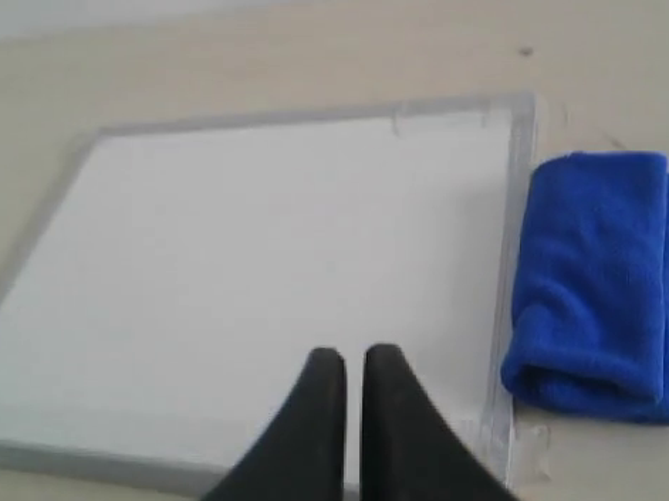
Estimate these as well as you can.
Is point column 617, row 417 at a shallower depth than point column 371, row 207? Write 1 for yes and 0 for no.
1
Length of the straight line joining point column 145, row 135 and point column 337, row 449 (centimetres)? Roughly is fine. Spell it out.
sixty-one centimetres
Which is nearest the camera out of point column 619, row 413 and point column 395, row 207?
point column 619, row 413
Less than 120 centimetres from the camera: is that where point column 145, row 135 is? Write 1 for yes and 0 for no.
1
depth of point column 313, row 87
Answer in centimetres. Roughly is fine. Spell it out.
sixty-two centimetres
